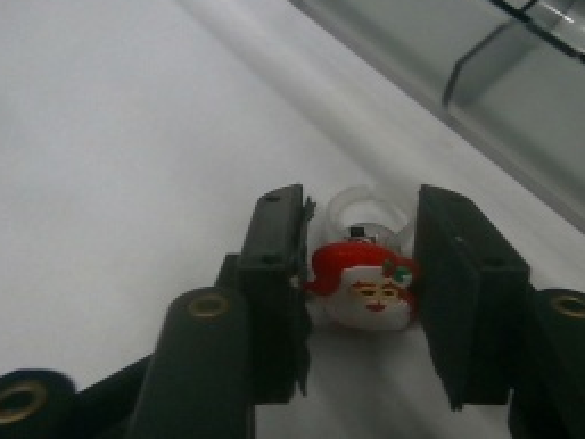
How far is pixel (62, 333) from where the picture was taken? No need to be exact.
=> It's roughly 4 inches from the lens.
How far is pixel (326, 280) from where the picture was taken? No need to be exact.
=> It's roughly 3 inches from the lens.
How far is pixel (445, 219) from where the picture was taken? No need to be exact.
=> It's roughly 3 inches from the lens.
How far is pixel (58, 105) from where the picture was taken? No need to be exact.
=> It's roughly 5 inches from the lens.
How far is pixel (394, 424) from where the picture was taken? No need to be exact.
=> It's roughly 4 inches from the lens.
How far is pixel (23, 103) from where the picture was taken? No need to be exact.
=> It's roughly 5 inches from the lens.
